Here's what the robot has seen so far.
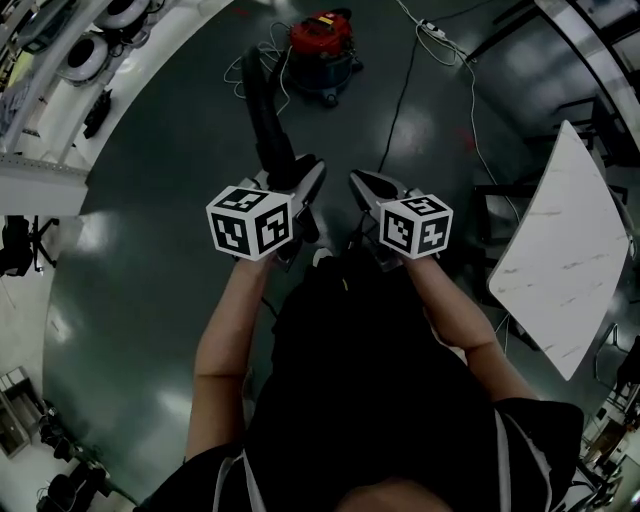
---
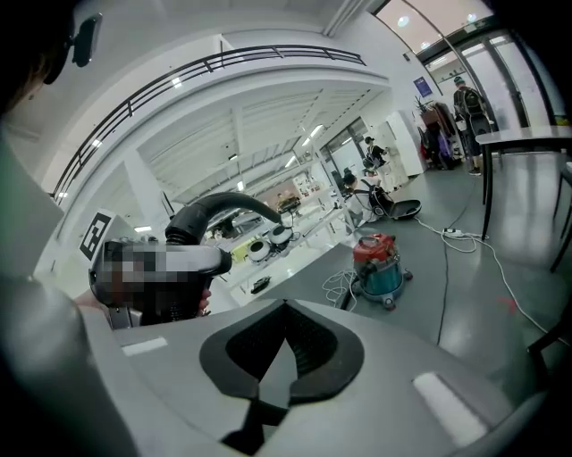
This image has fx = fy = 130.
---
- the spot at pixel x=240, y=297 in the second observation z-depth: 2.0m
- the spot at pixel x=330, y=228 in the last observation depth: 2.5m
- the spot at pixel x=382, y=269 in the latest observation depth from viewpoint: 0.7m
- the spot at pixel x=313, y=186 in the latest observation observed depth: 1.8m
